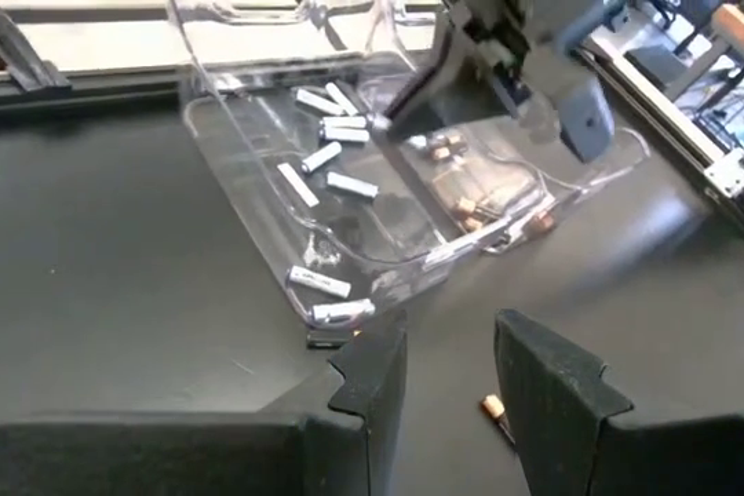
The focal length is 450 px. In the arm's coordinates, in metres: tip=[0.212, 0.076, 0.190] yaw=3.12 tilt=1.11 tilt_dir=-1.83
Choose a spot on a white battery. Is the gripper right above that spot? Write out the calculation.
White battery: pixel (299, 276)
Going straight down, the gripper lands at: (284, 494)
Error right in the picture ≈ -0.016 m (as if seen from straight overhead; perspective puts the point's pixel right of the landing spot)
Error up in the picture ≈ 0.133 m
Picture right, in the arm's axes = (cos(yaw), sin(yaw)) = (cos(3.12), sin(3.12)) = (-1.000, 0.022)
Picture up, in the arm's axes = (-sin(yaw), cos(yaw)) = (-0.022, -1.000)
Move = error right × picture right + error up × picture up = -0.016 × (-1.000, 0.022) + 0.133 × (-0.022, -1.000) = (0.013, -0.133) m
Target = tip + move = (0.212, 0.076) + (0.013, -0.133) = (0.225, -0.057) m
Distance to move = √(0.013² + (-0.133)²) = 0.134 m
Lined up (within 0.02 m)? 0.134 ≥ 0.02, so no
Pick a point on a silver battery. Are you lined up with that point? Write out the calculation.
Silver battery: pixel (339, 181)
Going straight down, the gripper lands at: (284, 494)
Error right in the picture ≈ 0.000 m
Error up in the picture ≈ 0.232 m
Picture right, in the arm's axes = (cos(yaw), sin(yaw)) = (cos(3.12), sin(3.12)) = (-1.000, 0.022)
Picture up, in the arm's axes = (-sin(yaw), cos(yaw)) = (-0.022, -1.000)
Move = error right × picture right + error up × picture up = 0.000 × (-1.000, 0.022) + 0.232 × (-0.022, -1.000) = (-0.005, -0.232) m
Target = tip + move = (0.212, 0.076) + (-0.005, -0.232) = (0.207, -0.156) m
Distance to move = √((-0.005)² + (-0.232)²) = 0.232 m
Lined up (within 0.02 m)? 0.232 ≥ 0.02, so no
